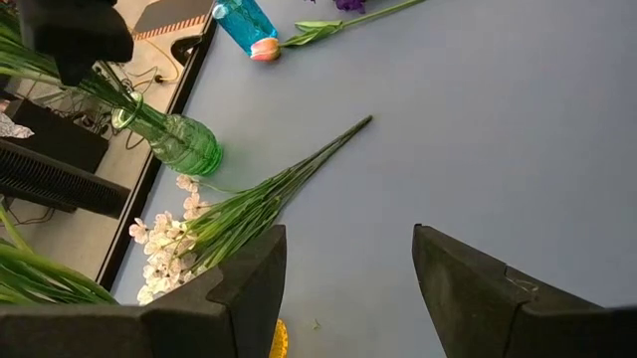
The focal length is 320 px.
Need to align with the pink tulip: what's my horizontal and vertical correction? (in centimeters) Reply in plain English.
Jog 9.7 cm left and 7.8 cm up.

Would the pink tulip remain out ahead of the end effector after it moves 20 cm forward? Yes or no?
yes

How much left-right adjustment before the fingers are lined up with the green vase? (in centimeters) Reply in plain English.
Roughly 18.6 cm left.

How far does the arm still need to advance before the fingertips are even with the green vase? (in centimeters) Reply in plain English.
Approx. 30.4 cm.

